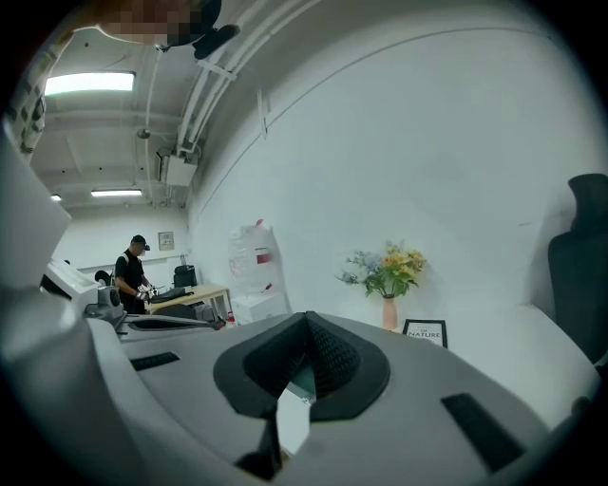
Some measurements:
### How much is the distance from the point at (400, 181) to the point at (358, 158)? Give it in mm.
217 millimetres

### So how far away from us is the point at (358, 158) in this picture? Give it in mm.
584 millimetres

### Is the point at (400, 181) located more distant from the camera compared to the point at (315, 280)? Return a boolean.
false

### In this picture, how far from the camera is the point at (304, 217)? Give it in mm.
817 millimetres

